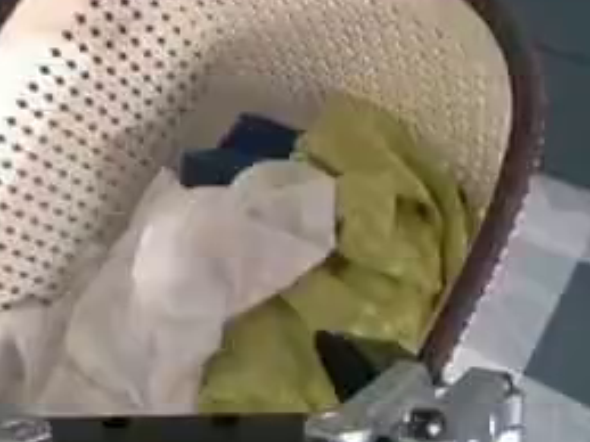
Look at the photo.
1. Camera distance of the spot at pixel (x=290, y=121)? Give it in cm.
55 cm
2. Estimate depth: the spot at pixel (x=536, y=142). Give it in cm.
29 cm
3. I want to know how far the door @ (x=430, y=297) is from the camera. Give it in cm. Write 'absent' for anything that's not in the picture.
absent
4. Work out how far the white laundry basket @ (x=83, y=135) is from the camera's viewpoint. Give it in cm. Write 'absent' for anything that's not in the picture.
49 cm
